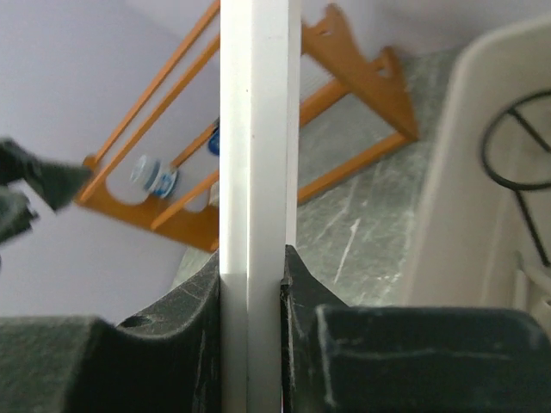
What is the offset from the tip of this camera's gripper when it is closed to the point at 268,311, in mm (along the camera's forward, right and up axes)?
(-48, 3, -10)

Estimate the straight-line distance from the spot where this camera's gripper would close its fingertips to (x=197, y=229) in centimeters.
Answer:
66.2

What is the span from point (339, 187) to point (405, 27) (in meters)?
0.250

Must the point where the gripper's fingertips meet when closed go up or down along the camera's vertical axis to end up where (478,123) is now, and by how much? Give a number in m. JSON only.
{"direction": "up", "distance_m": 0.088}

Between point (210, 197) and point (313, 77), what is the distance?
0.387 metres

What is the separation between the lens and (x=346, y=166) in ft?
1.866

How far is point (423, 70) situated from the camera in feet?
1.805

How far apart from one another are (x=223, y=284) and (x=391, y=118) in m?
0.418

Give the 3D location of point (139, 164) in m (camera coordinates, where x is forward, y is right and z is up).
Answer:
(0.694, -0.254, 0.078)

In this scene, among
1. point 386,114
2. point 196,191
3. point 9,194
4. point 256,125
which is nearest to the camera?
point 256,125

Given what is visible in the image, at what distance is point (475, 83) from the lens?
0.312 m

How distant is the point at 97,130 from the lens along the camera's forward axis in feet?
2.660

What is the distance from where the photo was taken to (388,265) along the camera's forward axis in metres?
0.471

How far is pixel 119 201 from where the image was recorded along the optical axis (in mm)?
688

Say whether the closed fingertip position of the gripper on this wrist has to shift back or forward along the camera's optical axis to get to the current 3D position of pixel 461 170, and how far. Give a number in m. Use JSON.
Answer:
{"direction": "forward", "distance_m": 0.157}

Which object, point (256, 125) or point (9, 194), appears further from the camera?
point (9, 194)

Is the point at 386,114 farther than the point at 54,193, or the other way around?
the point at 386,114

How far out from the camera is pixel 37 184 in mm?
405

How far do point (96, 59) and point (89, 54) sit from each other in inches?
0.67

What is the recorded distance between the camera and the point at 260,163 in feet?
0.324

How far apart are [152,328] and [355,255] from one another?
46.8 cm

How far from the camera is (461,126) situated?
30.6 cm

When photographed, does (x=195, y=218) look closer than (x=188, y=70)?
No

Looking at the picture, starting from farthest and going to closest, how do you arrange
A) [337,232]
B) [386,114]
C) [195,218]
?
1. [195,218]
2. [337,232]
3. [386,114]

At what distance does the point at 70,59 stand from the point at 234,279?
0.843 m

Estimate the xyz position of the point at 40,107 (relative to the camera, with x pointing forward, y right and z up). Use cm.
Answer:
(74.6, -47.5, 20.0)

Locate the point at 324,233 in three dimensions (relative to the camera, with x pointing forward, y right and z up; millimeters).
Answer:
(582, 76, -42)
